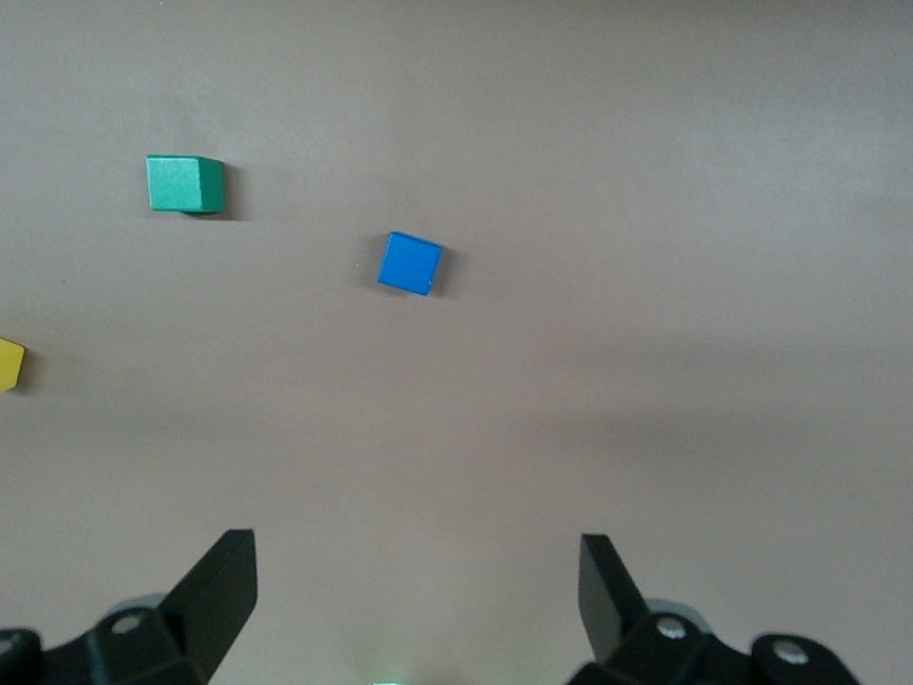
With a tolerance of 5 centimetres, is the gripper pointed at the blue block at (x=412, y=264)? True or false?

False.

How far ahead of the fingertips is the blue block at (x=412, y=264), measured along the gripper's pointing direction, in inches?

Roughly 14.8 inches.

